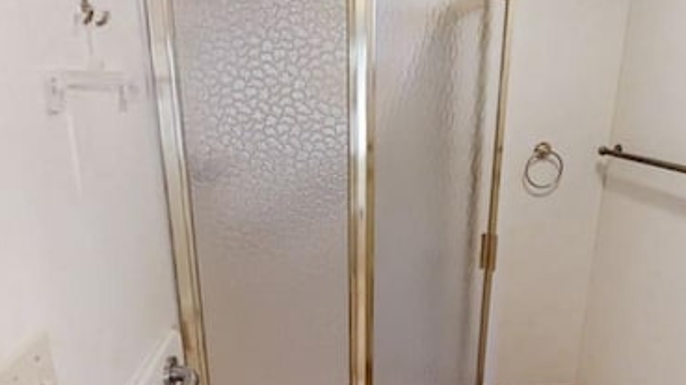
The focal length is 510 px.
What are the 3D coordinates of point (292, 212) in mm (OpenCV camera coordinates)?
(-130, 57, 1329)

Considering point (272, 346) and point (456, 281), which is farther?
point (456, 281)

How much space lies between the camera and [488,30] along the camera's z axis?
167cm

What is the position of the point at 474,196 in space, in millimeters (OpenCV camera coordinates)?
(457, 17, 1755)

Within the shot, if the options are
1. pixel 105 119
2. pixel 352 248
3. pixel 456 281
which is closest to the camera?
pixel 105 119

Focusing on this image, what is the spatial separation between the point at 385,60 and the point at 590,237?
1514mm

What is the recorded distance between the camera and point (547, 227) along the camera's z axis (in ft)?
7.50

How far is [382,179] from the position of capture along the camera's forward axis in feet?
4.52

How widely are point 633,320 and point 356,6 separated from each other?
170 cm

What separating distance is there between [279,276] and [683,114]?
4.92 ft

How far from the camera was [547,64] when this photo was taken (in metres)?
2.14

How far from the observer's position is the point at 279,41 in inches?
48.7

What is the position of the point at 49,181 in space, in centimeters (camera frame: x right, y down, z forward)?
(-42, -1, 74)

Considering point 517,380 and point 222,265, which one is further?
point 517,380

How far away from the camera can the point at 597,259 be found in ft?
7.49

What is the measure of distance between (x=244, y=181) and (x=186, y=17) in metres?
0.40

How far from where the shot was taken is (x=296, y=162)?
4.27 feet

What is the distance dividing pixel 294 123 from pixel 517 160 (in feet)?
4.18

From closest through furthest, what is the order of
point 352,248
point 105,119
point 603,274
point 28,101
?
1. point 28,101
2. point 105,119
3. point 352,248
4. point 603,274

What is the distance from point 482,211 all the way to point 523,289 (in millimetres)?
769

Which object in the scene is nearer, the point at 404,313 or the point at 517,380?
the point at 404,313

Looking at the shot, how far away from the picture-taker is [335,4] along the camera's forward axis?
122 centimetres

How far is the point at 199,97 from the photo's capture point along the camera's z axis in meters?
1.25
